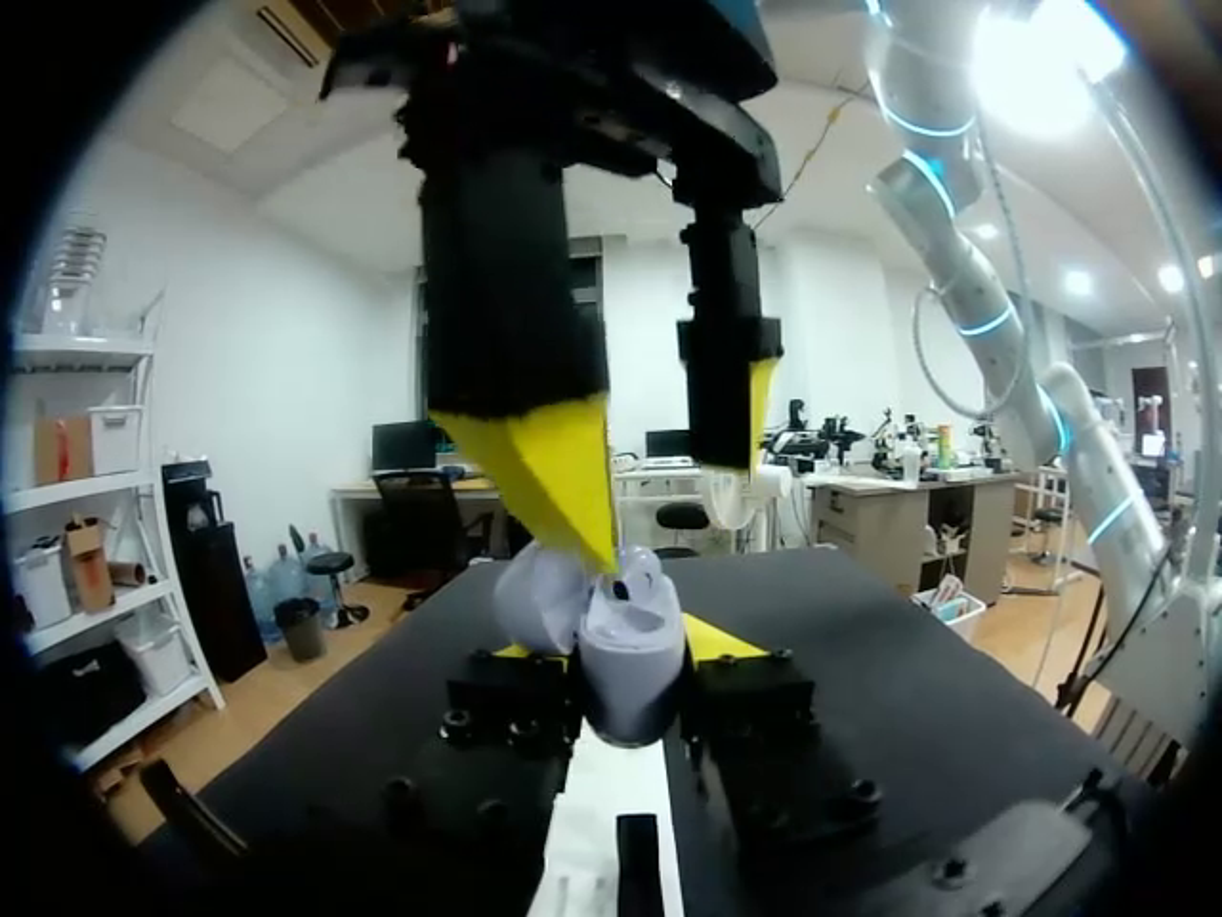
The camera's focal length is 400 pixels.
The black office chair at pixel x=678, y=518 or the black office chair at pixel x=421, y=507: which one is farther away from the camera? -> black office chair at pixel x=678, y=518
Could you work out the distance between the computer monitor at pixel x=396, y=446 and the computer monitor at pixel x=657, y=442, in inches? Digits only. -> 74.9
